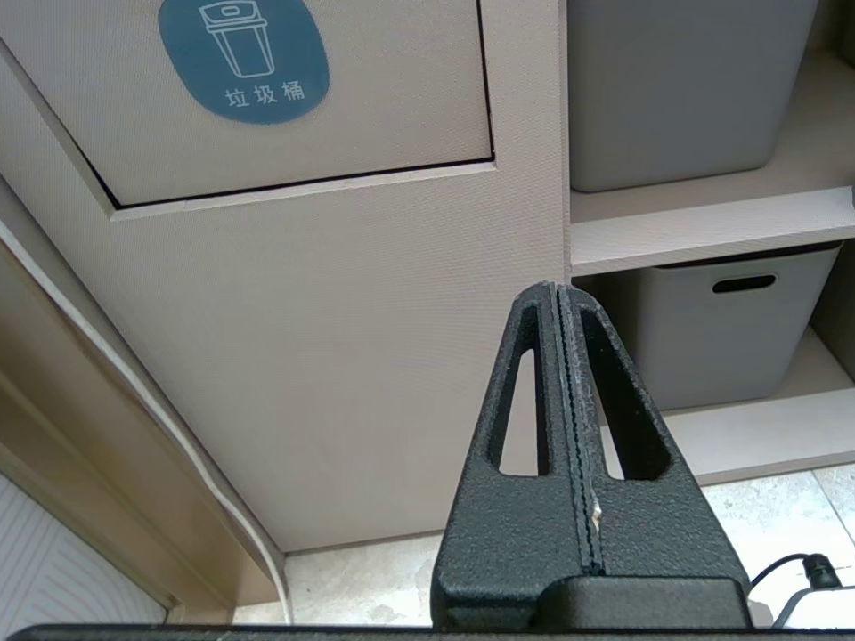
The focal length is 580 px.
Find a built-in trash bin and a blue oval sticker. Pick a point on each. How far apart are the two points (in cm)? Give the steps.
Built-in trash bin: pixel (362, 90), depth: about 40.6 cm
Blue oval sticker: pixel (244, 58), depth: about 38.0 cm
Offset across the image: about 7.3 cm
Depth offset = 40.6 - 38.0 = 2.6 cm
Distance = sqrt(offset across the image^2 + depth offset^2) = sqrt(7.3^2 + 2.6^2) = 7.7 cm
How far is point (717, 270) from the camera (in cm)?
69.1
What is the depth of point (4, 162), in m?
0.404
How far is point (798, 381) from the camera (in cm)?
90.3
